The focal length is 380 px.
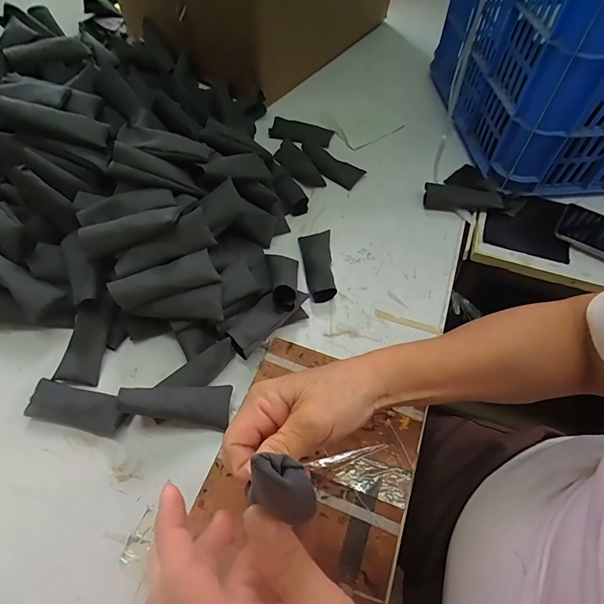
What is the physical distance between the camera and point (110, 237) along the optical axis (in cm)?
39.7

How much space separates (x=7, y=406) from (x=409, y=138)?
66.2 cm

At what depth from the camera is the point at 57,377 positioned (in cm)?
40.8

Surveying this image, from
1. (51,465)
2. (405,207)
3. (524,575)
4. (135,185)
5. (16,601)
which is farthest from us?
(405,207)

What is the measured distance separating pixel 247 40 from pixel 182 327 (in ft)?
1.532

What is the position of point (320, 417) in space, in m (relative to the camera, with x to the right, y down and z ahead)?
(0.011, 0.070, 0.231)

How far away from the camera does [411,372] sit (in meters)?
0.275

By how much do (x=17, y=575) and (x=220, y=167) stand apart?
43.6 centimetres

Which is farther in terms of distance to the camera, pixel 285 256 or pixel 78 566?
pixel 285 256

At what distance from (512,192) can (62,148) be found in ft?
1.908

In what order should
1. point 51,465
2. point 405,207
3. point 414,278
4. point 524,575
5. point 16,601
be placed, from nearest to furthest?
point 524,575 < point 16,601 < point 51,465 < point 414,278 < point 405,207

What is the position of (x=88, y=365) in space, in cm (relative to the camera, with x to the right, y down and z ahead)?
(-23.4, 7.0, 42.1)

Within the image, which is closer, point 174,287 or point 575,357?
point 575,357

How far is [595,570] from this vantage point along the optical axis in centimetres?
21.2

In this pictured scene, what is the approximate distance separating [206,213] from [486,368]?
31.7cm

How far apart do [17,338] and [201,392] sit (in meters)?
0.248

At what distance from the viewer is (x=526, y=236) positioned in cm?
51.1

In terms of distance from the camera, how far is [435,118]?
65.6cm

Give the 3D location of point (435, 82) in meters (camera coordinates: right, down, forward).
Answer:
(0.244, -0.400, 0.699)

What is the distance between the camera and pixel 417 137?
628 millimetres

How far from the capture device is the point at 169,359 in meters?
0.432

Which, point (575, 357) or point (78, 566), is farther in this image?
point (78, 566)

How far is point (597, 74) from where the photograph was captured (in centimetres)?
40.5
